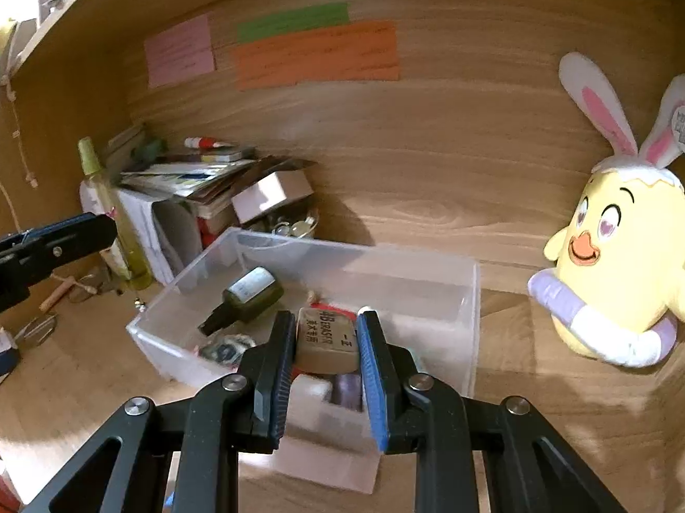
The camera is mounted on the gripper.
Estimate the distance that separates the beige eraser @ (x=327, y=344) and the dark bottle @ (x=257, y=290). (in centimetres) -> Around 20.6 centimetres
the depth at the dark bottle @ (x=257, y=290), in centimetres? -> Around 31.2 centimetres
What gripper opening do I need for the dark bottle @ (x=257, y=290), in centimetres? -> Around 3.9 centimetres
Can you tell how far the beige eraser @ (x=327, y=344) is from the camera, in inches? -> Around 4.6 inches
